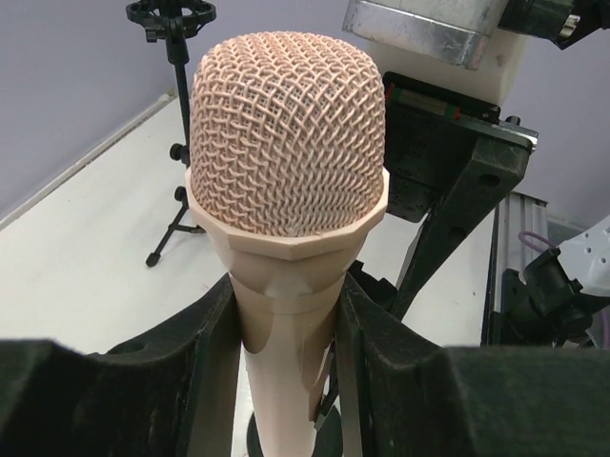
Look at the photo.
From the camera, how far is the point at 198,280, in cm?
53.5 centimetres

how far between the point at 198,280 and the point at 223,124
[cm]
48.9 centimetres

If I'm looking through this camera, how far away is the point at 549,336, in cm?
49.0 centimetres

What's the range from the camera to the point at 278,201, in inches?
3.1 inches

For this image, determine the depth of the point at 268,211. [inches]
3.2 inches

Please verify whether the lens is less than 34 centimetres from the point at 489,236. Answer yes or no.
no

